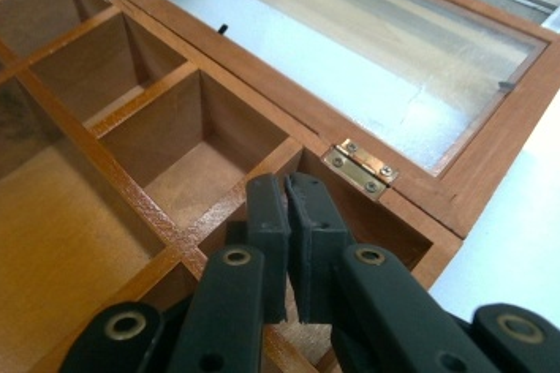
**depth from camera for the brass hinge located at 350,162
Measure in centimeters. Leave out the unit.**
13.2

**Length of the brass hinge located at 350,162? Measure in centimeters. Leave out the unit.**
2.5

